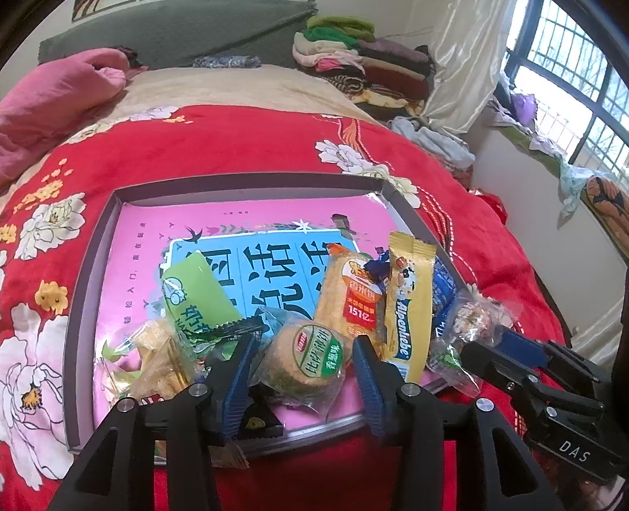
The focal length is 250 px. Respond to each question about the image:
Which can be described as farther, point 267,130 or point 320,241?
point 267,130

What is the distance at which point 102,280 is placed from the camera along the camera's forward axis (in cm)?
15.0

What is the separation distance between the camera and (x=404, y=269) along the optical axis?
0.459ft

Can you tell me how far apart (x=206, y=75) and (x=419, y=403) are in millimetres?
1291

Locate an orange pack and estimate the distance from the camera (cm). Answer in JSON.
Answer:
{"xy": [349, 298], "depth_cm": 15.4}

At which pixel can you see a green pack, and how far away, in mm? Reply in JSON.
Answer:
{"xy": [197, 298], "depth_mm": 142}

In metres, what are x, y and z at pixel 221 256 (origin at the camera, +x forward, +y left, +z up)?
(0.198, 0.075, 0.000)

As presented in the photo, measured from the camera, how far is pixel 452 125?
4.025 ft

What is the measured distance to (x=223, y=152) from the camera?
32.4cm

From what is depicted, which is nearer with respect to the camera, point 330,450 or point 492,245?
point 330,450

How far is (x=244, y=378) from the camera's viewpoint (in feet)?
0.279

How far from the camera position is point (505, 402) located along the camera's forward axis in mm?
146

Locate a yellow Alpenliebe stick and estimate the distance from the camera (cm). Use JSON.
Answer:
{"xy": [407, 305], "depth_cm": 13.3}

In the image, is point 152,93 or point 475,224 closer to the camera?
point 475,224

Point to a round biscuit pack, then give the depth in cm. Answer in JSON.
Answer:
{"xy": [308, 359], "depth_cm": 11.1}

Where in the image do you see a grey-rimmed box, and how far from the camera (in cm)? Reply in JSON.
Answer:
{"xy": [246, 182], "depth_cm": 24.3}

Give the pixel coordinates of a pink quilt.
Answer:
(44, 112)

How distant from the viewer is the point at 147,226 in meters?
0.198

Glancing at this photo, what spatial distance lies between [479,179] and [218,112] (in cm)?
164.3

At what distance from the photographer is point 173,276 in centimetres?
14.2

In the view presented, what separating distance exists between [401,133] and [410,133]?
0.175ft

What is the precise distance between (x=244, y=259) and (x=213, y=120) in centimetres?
35.2

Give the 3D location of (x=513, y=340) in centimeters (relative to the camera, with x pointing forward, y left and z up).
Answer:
(13.4, -14.3, -5.7)
